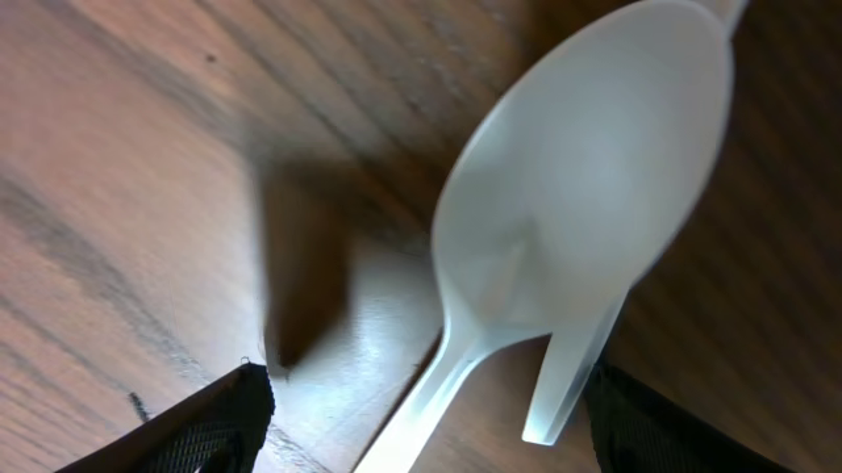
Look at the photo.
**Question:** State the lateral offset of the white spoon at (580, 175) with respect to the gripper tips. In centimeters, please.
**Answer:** Right: 2.9 cm.

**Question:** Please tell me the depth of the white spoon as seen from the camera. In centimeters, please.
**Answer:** Approximately 7.7 cm.

